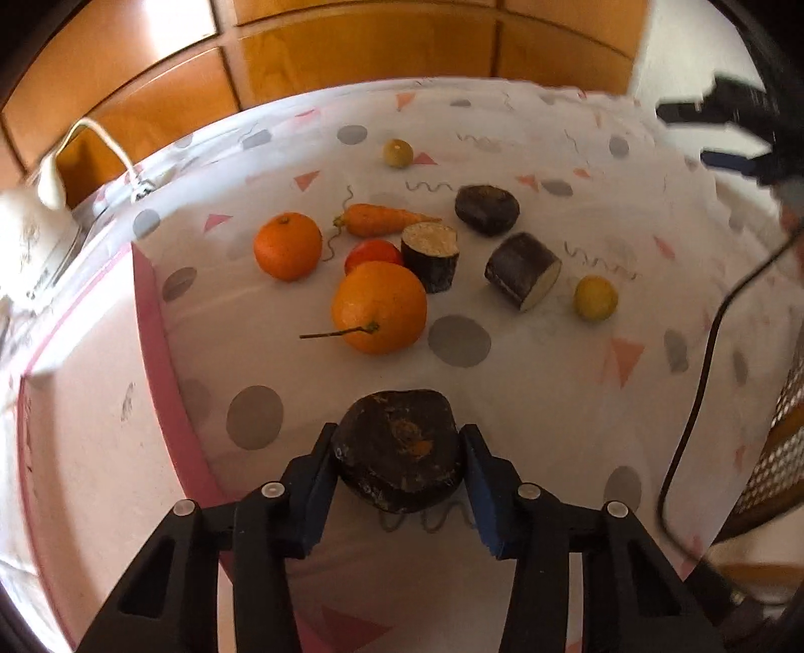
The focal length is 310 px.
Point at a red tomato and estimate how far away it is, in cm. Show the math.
Pixel: (370, 250)
Edge pixels: (346, 259), (398, 250)
Apparent size = sqrt((398 - 346)^2 + (259 - 250)^2) = 53 px
Physical size ≈ 2.7 cm
Distance from the camera = focal length * physical size / apparent size = 310 * 2.7 / 53 = 15.8 cm
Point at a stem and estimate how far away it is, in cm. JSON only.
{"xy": [372, 327], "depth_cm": 11.9}
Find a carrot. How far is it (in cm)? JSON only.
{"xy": [367, 221], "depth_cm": 17.6}
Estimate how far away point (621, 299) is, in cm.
16.3
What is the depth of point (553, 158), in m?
0.253
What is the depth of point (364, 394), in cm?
13.7
